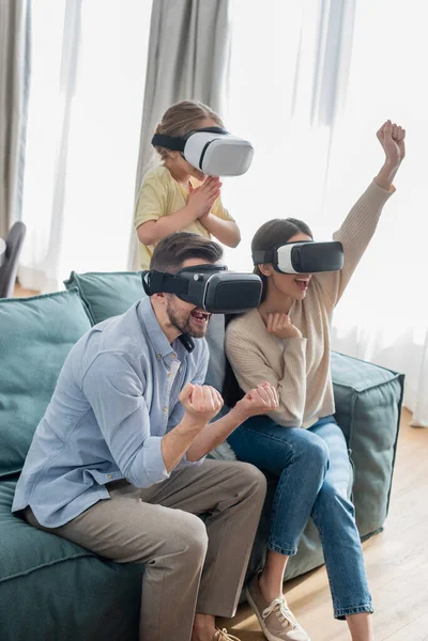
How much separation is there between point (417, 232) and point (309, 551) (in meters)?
1.93

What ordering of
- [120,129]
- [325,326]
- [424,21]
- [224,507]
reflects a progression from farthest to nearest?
[120,129] > [424,21] > [325,326] > [224,507]

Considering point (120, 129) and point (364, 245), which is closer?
point (364, 245)

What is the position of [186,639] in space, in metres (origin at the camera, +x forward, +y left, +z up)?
(1.95, 0.06, -0.72)

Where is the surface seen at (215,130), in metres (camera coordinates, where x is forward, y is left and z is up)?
(2.46, 0.00, 0.54)

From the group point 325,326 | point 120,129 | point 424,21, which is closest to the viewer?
point 325,326

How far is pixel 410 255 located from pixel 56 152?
2625mm

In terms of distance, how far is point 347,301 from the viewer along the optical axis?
167 inches

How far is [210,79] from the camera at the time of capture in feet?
14.5

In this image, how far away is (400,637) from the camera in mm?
2285

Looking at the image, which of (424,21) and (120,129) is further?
(120,129)

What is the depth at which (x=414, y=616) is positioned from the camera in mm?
2385

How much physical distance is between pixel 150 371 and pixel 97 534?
37cm

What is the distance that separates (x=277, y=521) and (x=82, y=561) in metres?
0.60

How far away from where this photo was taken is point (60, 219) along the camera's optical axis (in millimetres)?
5594

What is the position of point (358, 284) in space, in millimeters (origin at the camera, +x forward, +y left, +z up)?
(4188, -698, 173)

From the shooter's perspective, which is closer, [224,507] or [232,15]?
[224,507]

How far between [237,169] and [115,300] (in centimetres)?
53

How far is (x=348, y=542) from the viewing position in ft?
7.16

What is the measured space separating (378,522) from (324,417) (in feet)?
1.56

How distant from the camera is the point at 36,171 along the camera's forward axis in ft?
19.1

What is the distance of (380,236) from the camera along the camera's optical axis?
408 centimetres

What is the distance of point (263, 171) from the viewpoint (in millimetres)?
4422
